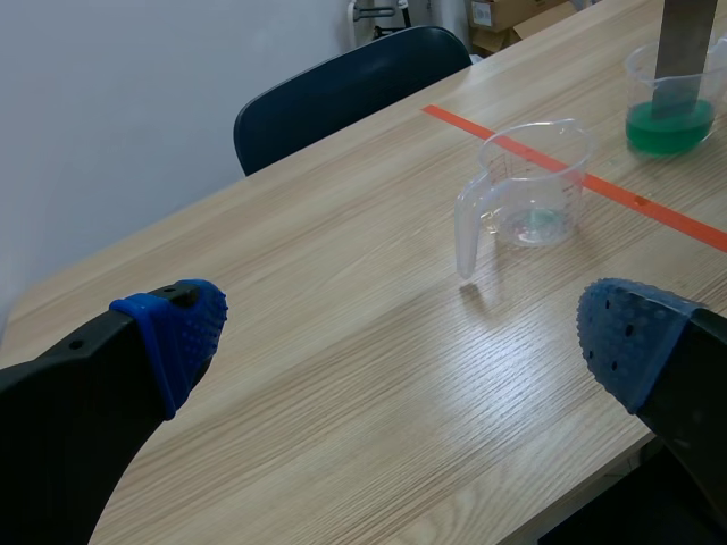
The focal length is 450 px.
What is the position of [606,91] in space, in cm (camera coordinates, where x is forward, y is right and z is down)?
(57.5, 31.1, -24.8)

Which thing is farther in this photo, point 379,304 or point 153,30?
point 153,30

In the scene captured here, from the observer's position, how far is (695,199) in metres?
0.399

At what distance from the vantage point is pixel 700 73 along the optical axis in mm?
422

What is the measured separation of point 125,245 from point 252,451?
0.431m

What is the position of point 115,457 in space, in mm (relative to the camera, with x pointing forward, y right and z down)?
(79, -45, 31)

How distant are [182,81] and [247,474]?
0.945 metres

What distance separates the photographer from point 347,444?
1.069 ft

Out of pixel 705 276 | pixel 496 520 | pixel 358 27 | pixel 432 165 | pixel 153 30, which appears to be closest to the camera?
pixel 496 520

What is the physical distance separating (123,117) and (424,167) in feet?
2.022

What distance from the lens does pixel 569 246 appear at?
402 millimetres

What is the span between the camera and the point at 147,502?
336 mm

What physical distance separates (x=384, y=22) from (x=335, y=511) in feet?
7.381

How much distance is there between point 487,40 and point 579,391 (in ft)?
7.621

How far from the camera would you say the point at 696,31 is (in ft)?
1.307

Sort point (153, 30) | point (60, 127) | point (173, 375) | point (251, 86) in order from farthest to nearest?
point (251, 86) → point (153, 30) → point (60, 127) → point (173, 375)

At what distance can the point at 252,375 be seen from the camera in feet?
1.308

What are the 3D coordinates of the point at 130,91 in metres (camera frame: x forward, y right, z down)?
(0.853, -0.457, -0.368)

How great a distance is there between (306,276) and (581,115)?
1.298 ft

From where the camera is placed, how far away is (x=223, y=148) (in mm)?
1103

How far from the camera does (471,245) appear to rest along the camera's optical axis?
387mm

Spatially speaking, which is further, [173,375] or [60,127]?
[60,127]

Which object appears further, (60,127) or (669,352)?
(60,127)
